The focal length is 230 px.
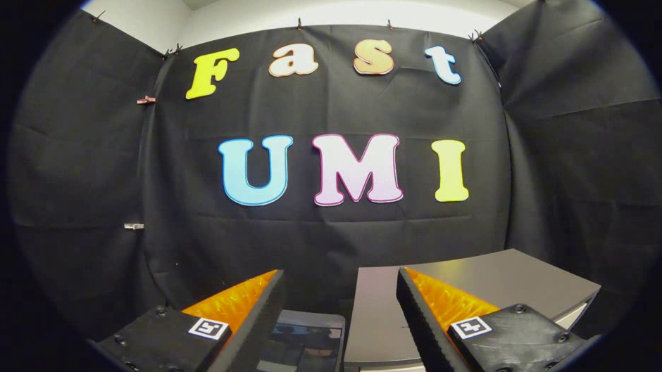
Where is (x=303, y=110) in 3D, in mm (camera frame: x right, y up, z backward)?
(-115, 359, -903)

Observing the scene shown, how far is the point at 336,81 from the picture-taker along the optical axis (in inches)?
35.74

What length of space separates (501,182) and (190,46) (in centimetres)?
188.5

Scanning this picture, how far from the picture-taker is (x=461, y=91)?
0.870m

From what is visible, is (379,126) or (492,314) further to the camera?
(379,126)

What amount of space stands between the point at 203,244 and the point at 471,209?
1154 millimetres

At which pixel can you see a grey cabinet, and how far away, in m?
(487,284), 0.273 m

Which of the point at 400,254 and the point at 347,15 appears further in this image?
the point at 347,15

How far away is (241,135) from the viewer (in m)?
0.899

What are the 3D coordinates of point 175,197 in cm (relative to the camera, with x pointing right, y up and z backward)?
(-70.7, -6.6, -87.8)

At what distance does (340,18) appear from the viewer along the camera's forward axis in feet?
3.119

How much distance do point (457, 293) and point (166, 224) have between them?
1159mm

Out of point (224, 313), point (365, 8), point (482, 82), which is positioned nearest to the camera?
point (224, 313)

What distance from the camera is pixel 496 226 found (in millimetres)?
798

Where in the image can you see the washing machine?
(301, 358)

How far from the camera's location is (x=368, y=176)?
2.878 ft

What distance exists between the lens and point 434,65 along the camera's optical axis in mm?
884

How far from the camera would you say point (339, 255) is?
2.794 feet

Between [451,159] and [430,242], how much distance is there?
403mm
